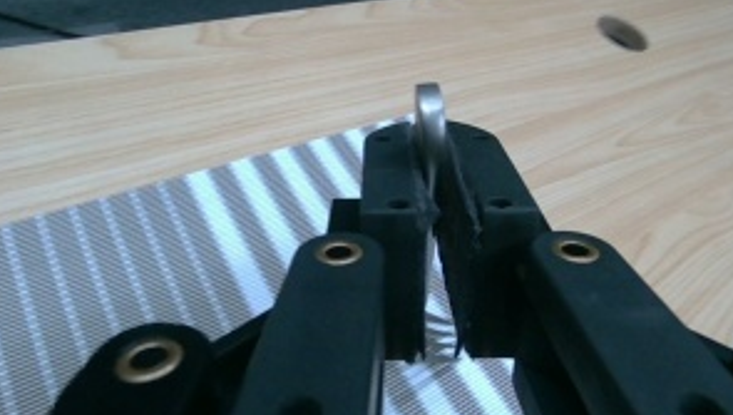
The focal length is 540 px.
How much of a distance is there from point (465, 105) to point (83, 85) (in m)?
0.223

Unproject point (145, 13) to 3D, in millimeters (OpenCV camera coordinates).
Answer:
(-542, -477, 1335)

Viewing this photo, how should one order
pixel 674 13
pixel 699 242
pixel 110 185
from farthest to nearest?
pixel 674 13 → pixel 699 242 → pixel 110 185

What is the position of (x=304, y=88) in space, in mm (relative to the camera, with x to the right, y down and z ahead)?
(-37, -72, 325)

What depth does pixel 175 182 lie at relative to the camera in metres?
0.265

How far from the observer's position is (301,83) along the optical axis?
32.7cm

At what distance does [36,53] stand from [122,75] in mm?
46

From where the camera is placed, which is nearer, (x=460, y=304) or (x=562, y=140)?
(x=460, y=304)

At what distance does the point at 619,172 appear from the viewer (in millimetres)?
345

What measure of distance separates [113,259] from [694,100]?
433mm

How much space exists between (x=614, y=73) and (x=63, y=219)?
1.284 ft

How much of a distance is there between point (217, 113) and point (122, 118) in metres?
0.047

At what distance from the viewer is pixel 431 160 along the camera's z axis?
0.329 ft

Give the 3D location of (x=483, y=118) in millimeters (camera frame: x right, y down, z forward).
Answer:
(76, -58, 346)

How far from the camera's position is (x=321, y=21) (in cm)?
36.8

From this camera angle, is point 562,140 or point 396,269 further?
point 562,140

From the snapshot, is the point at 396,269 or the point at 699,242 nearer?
the point at 396,269

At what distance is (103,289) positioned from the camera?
0.228 metres

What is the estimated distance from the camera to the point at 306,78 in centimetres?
33.0

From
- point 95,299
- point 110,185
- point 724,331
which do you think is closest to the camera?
point 95,299

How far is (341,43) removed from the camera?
0.359 meters

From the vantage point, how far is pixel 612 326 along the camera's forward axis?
6.1 centimetres

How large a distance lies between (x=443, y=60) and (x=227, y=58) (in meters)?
0.146
